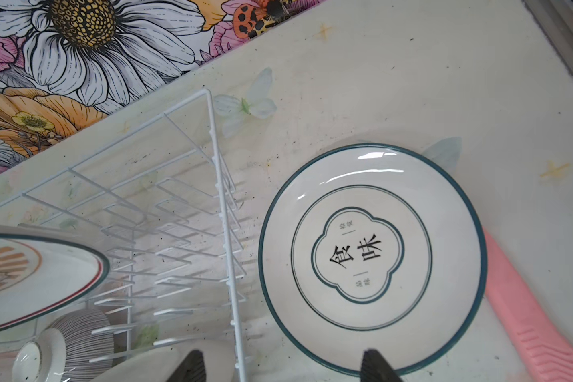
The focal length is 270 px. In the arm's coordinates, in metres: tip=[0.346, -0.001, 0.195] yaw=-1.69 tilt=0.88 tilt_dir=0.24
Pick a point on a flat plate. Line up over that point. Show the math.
Flat plate: at (371, 189)
Going straight down, the gripper lands at: (352, 331)
Gap right in the picture ≈ 0.030 m
Gap up in the picture ≈ 0.125 m
Picture right, in the arm's axes = (cos(yaw), sin(yaw)) = (cos(-1.69), sin(-1.69)) = (-0.119, -0.993)
Picture up, in the arm's axes = (-sin(yaw), cos(yaw)) = (0.993, -0.119)
Move = gap right × picture right + gap up × picture up = 0.030 × (-0.119, -0.993) + 0.125 × (0.993, -0.119) = (0.121, -0.045) m
Target = tip + move = (0.346, -0.001) + (0.121, -0.045) = (0.467, -0.046) m
Length of the move = √(0.121² + (-0.045)²) = 0.129 m
Already lined up (within 0.02 m)? 0.129 ≥ 0.02, so no
